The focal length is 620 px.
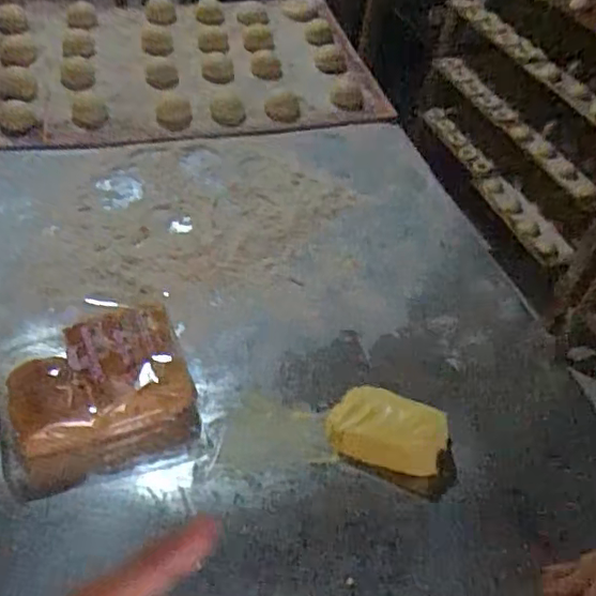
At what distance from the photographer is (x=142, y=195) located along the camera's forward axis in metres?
0.93

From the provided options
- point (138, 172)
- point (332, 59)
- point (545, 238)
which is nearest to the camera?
point (138, 172)

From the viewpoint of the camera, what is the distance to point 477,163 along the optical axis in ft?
8.29

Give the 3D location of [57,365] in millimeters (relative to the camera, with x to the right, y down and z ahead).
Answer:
(-235, 66, 592)

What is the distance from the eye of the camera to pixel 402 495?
1.893 ft

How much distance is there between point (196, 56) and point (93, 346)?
91.9 cm

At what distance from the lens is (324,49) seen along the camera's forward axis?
5.177 ft

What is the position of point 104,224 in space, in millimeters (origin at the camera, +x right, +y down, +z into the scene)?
(-275, -103, 882)

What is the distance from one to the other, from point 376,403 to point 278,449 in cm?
11.1

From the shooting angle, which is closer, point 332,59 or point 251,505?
point 251,505

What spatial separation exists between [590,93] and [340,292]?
1.45 m

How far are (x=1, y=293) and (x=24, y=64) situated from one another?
0.69 m

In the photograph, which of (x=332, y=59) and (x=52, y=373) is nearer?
(x=52, y=373)

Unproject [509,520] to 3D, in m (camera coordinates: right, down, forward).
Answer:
(0.194, 0.205, 0.567)

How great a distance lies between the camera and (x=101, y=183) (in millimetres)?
953

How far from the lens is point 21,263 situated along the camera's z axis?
31.56 inches

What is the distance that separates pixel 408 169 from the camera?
46.28 inches

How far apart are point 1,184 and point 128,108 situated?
0.30 meters

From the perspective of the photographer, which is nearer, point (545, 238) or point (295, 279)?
point (295, 279)

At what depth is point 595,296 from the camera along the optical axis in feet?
5.88

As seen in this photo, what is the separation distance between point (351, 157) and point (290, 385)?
23.63 inches

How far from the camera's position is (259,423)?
626 millimetres

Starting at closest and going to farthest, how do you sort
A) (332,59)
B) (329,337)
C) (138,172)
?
(329,337), (138,172), (332,59)
